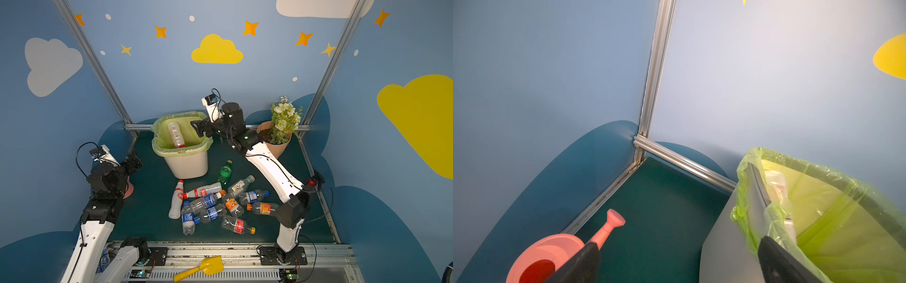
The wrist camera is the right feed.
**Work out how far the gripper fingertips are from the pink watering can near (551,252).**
about 0.251 metres

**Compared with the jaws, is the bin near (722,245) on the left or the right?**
right

